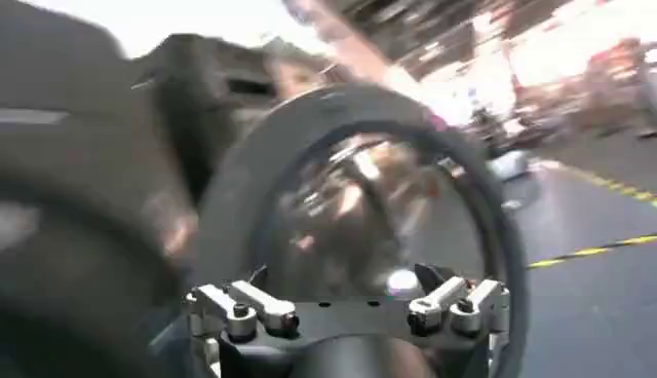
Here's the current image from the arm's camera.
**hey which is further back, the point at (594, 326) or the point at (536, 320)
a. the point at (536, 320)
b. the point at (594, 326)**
a

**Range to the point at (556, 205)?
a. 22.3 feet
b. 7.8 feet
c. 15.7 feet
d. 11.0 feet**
b

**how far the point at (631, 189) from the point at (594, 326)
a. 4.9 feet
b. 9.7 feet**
a

